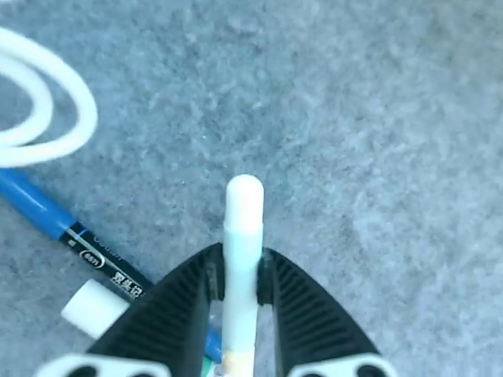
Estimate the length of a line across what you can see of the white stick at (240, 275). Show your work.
Real span ≈ 1.1 cm
Edge pixels: (225, 275), (256, 276)
Span in the image = √((256 - 225)² + (276 - 275)²) = 31 px
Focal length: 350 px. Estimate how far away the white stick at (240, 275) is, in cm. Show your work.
Depth = focal length × real span / span in the image = 350 × 1.1 / 31 = 12.4 cm
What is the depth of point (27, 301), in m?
0.169
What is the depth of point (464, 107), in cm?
15.9
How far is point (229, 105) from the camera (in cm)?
15.6
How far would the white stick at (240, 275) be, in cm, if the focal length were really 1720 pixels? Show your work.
Depth = focal length × real span / span in the image = 1720 × 1.1 / 31 = 61.0 cm
